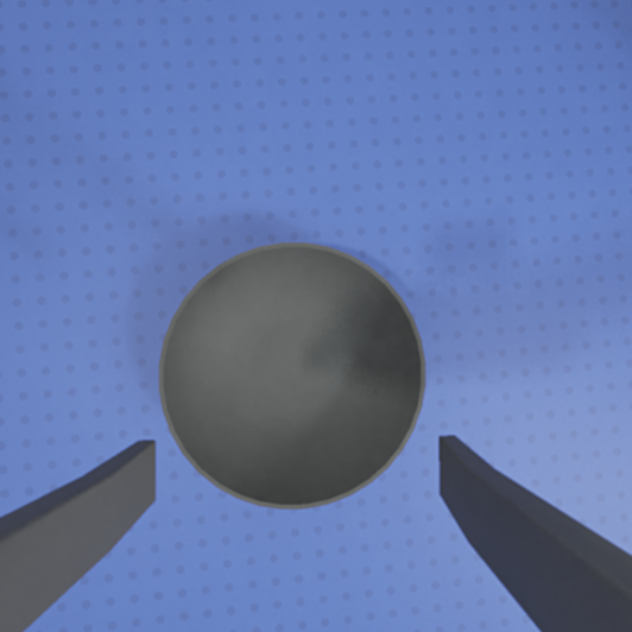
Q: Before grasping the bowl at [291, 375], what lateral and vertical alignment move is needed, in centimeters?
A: 1.8 cm left, 0.0 cm up.
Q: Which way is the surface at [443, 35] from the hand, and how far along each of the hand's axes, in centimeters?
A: 10.4 cm right, 27.4 cm up, 15.0 cm forward.
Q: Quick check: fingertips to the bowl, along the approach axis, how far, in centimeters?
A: 13.9 cm.
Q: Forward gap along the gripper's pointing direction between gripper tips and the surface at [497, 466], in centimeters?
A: 14.6 cm.
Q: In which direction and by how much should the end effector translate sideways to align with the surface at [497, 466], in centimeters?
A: 14.5 cm right.
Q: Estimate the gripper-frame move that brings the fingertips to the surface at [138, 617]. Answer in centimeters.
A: 13.2 cm left, 17.9 cm down, 13.7 cm forward.
